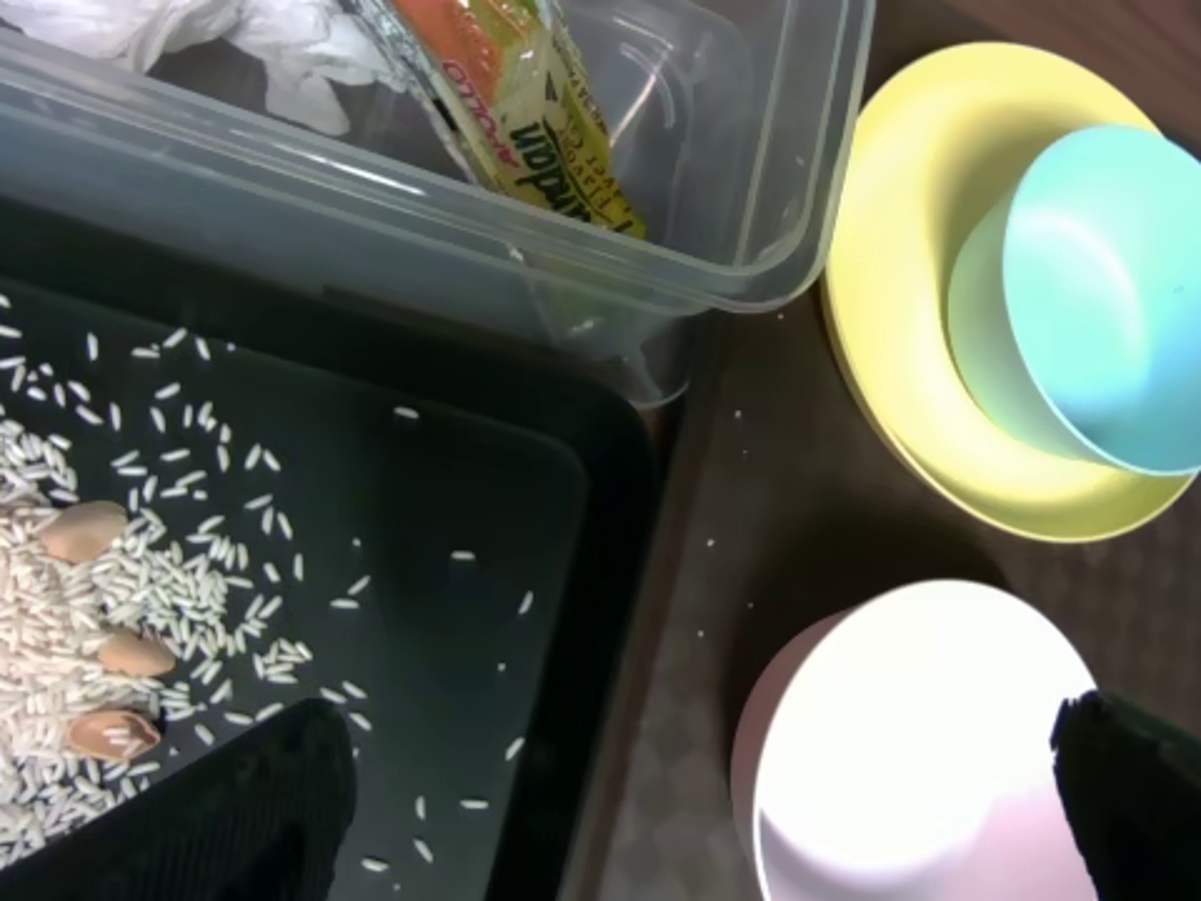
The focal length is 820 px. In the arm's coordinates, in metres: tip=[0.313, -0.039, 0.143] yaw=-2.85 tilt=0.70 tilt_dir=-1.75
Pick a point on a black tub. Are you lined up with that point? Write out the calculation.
Black tub: pixel (469, 551)
Going straight down, the gripper lands at: (507, 645)
Offset right in the picture ≈ -0.012 m
Offset up in the picture ≈ 0.027 m
Picture right, in the arm's axes = (cos(yaw), sin(yaw)) = (cos(-2.85), sin(-2.85)) = (-0.958, -0.287)
Picture up, in the arm's axes = (-sin(yaw), cos(yaw)) = (0.287, -0.958)
Move = offset right · picture right + offset up · picture up = -0.012 · (-0.958, -0.287) + 0.027 · (0.287, -0.958) = (0.019, -0.022) m
New position = tip + move = (0.313, -0.039) + (0.019, -0.022) = (0.332, -0.061) m
Distance to move = √(0.019² + (-0.022)²) = 0.029 m
Lined up (within 0.02 m)? 0.029 ≥ 0.02, so no
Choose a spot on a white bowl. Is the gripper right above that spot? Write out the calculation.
White bowl: pixel (919, 727)
Going straight down, the gripper lands at: (507, 645)
Offset right in the picture ≈ 0.135 m
Offset up in the picture ≈ -0.028 m
Picture right, in the arm's axes = (cos(yaw), sin(yaw)) = (cos(-2.85), sin(-2.85)) = (-0.958, -0.287)
Picture up, in the arm's axes = (-sin(yaw), cos(yaw)) = (0.287, -0.958)
Move = offset right · picture right + offset up · picture up = 0.135 · (-0.958, -0.287) + (-0.028) · (0.287, -0.958) = (-0.137, -0.012) m
New position = tip + move = (0.313, -0.039) + (-0.137, -0.012) = (0.176, -0.051) m
Distance to move = √((-0.137)² + (-0.012)²) = 0.138 m
Lined up (within 0.02 m)? 0.138 ≥ 0.02, so no
